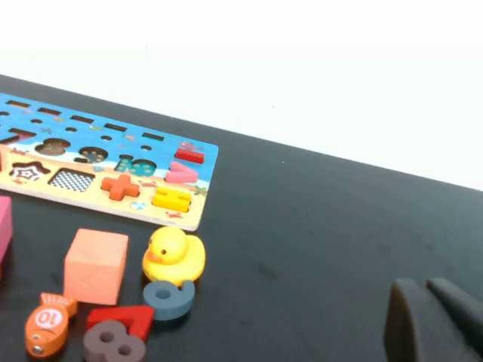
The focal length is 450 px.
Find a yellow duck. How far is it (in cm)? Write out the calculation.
Pixel: (173, 256)
Edges: (146, 249), (205, 264)
Size in pixels = sqrt((205 - 146)^2 + (264 - 249)^2) = 61 px
Real size ≈ 4.4 cm
Depth = focal length * real size / size in pixels = 450 * 4.4 / 61 = 32.5 cm
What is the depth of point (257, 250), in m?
0.380
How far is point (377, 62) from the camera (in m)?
0.542
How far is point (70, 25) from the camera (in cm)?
53.0
